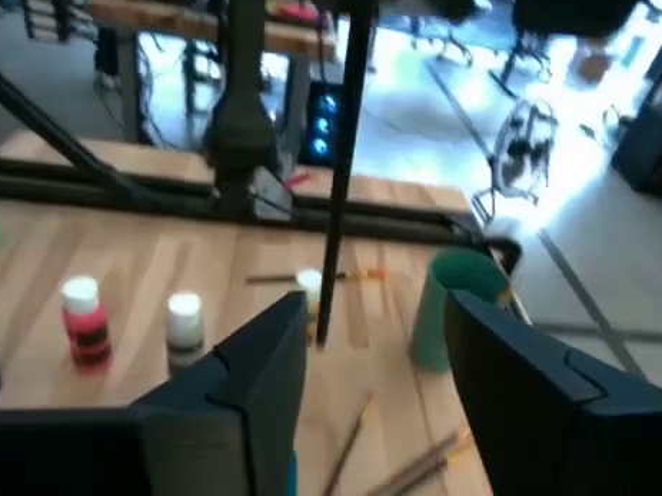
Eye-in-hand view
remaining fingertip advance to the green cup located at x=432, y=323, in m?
roughly 0.317 m
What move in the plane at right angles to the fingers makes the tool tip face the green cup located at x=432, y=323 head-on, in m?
right: 0.081 m, then down: 0.196 m
